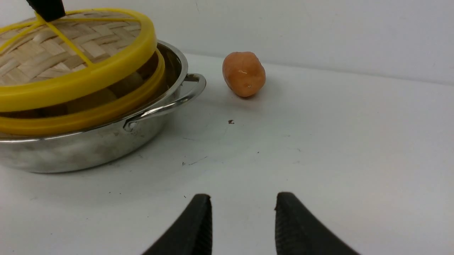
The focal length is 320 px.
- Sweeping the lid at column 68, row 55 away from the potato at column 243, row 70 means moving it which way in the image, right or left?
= left
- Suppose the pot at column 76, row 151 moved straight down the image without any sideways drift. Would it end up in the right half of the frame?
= no
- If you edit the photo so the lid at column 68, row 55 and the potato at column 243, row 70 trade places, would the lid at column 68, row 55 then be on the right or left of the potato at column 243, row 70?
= right
